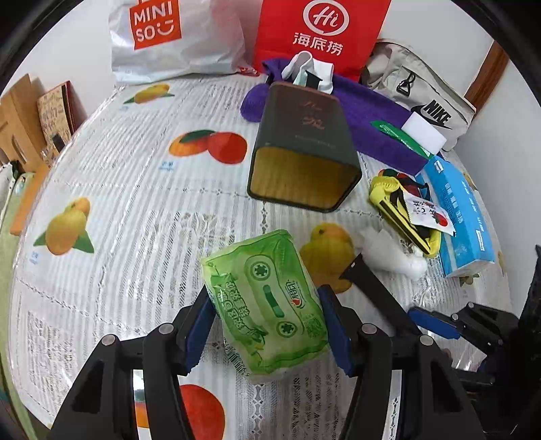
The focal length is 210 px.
### Tell me the distance between the spot at (416, 360) and the spot at (316, 298). Answer in mm.
61 millimetres

### Is the spot at (416, 360) at a shallower depth than the spot at (179, 300)? True or false?
True

### How far off is the spot at (120, 308) from whoever took this picture? Answer in mm.
116 millimetres

### Between the spot at (316, 298) and the spot at (279, 124), which is further from where the shot was taken?
The spot at (279, 124)

### Which is closer to where the photo was taken from, the spot at (278, 286) or the spot at (428, 261)?
The spot at (278, 286)

### How far is the spot at (120, 308) to the spot at (278, 286)? Answer in mm.
116 millimetres

